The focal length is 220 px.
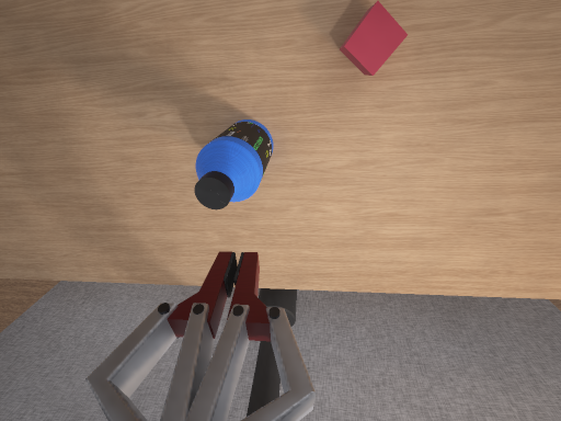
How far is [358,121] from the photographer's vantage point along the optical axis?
10.69 inches

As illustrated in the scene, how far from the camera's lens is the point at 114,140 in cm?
31.8

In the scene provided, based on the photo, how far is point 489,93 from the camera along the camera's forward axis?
24.3cm

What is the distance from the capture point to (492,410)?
436 millimetres

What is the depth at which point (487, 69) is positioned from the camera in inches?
9.15

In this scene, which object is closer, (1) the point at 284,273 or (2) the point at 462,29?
(2) the point at 462,29

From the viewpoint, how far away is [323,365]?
0.522 metres

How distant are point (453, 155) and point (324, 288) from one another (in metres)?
0.305

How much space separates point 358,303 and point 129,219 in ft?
2.018

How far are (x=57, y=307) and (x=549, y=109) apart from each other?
3.922ft

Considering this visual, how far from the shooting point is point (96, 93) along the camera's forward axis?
28.6 cm

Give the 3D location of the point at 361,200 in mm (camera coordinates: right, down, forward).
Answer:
(119, -15, 328)

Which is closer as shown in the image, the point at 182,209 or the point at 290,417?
the point at 290,417

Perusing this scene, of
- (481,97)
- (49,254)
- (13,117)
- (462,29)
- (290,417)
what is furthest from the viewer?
(49,254)

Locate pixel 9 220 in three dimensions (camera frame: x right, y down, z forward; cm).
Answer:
(-52.3, 2.0, 42.9)

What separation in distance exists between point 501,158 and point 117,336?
906mm

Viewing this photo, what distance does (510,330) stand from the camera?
21.98 inches
